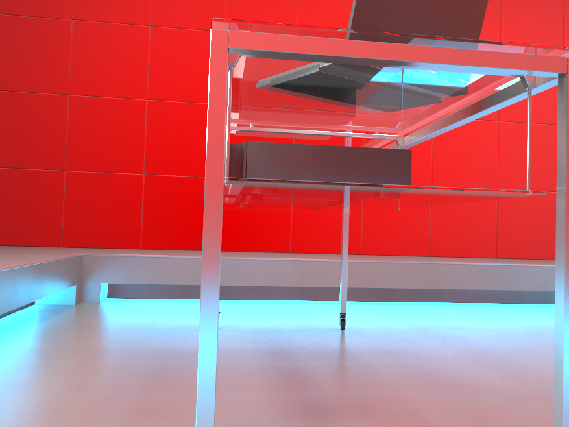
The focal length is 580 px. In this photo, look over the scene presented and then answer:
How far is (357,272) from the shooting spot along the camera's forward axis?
319 centimetres

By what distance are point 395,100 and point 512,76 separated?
30 cm

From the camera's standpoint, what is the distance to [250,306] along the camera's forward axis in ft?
9.95

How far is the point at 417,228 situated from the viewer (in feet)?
13.3

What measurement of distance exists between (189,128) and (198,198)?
477 millimetres

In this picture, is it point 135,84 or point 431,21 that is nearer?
point 431,21

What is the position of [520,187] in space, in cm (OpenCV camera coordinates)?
(173, -19, 416)

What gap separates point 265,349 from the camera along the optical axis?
1.96 meters

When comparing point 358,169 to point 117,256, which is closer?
point 358,169

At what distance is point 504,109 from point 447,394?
3.19 meters

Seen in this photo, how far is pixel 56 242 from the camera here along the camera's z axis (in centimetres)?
378

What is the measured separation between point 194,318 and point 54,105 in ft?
6.65

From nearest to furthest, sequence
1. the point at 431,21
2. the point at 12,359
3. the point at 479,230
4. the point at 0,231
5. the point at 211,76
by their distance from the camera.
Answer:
the point at 211,76
the point at 431,21
the point at 12,359
the point at 0,231
the point at 479,230

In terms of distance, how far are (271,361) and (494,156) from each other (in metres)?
2.97

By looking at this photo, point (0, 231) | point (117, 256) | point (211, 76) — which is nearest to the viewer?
point (211, 76)

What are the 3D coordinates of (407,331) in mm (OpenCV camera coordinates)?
(512, 492, 2393)

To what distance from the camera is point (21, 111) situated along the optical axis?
378 cm

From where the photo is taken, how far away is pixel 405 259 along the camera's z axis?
346cm

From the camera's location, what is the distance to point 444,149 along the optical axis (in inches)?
161

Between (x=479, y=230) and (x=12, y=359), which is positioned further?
(x=479, y=230)

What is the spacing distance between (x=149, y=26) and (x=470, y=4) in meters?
3.17

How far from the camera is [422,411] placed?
51.8 inches

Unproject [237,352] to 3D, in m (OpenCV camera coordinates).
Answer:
(-0.15, 0.46, 1.90)
